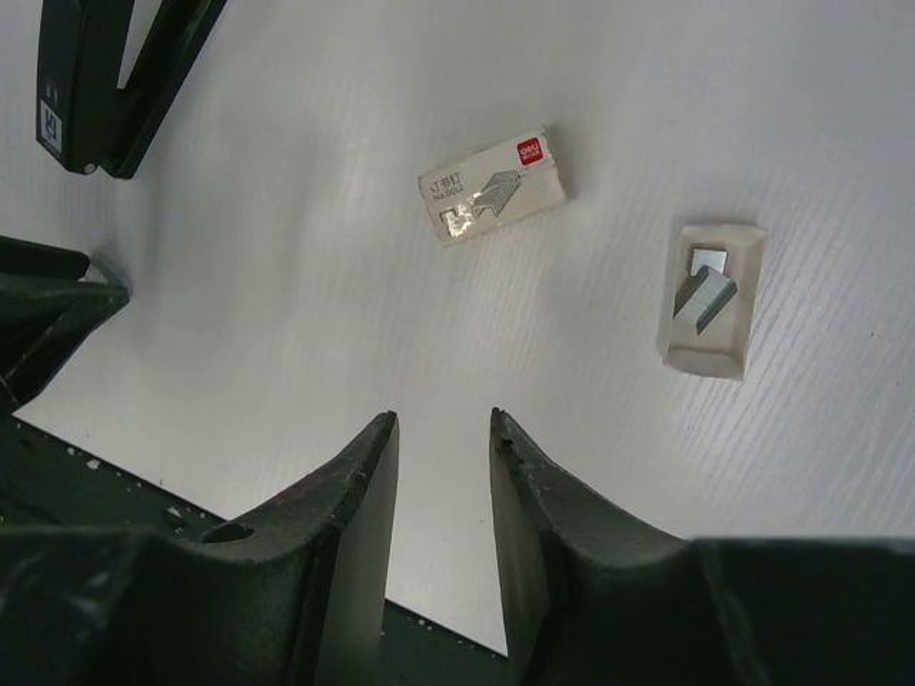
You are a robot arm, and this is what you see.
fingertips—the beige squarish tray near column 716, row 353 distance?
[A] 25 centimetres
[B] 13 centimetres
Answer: B
